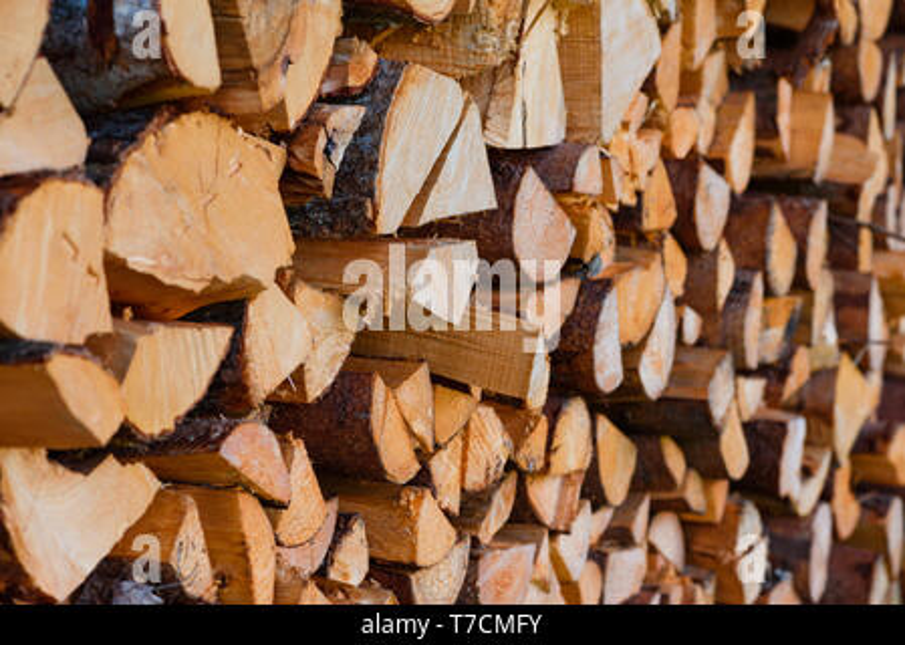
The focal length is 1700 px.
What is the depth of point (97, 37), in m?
1.195
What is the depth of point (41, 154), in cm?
116.7
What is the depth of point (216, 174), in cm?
127.9
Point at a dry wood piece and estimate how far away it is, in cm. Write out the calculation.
Pixel: (188, 214)
Edge pixels: (144, 113), (226, 299)
Apparent span = √((226 - 144)² + (299 - 113)²) = 203 px
Real span ≈ 15.0 cm
Depth = focal length · real span / apparent span = 1700 · 15.0 / 203 = 125.6 cm
